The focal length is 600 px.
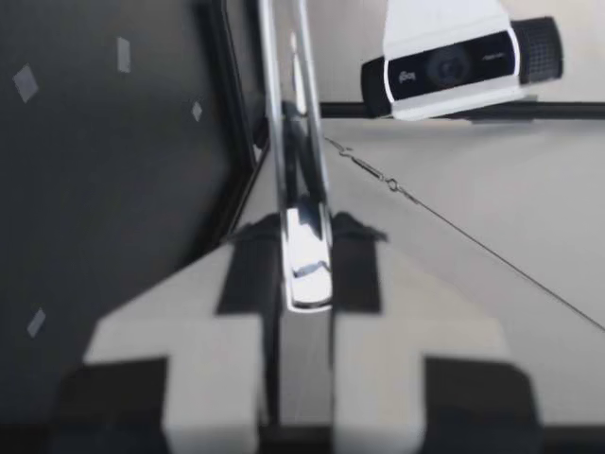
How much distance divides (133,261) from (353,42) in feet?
2.082

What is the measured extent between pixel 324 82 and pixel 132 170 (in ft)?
1.917

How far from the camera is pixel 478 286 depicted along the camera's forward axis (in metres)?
0.685

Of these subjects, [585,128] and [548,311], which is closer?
[548,311]

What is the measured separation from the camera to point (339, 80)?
3.466 ft

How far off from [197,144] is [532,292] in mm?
417

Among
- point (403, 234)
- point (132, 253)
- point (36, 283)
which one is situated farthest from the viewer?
point (403, 234)

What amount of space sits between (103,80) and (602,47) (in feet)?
2.684

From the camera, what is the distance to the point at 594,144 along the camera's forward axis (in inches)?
33.70

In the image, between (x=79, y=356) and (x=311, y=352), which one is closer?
(x=79, y=356)

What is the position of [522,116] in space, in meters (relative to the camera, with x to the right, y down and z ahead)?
(0.338, -0.180, 0.912)

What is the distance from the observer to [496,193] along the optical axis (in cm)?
80.4

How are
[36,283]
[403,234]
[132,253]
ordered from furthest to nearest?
1. [403,234]
2. [132,253]
3. [36,283]

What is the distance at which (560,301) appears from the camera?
0.652 metres

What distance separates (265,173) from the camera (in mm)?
892

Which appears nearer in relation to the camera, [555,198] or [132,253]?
[132,253]

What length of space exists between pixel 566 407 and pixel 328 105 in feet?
2.056

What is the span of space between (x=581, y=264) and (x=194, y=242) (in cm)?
44.8

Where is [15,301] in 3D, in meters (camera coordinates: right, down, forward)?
(-0.191, 0.044, 0.404)

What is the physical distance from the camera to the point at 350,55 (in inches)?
40.86

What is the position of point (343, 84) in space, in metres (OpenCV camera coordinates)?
(0.077, -0.265, 1.056)

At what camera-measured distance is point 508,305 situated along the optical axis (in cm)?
65.9

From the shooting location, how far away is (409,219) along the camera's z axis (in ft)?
2.581
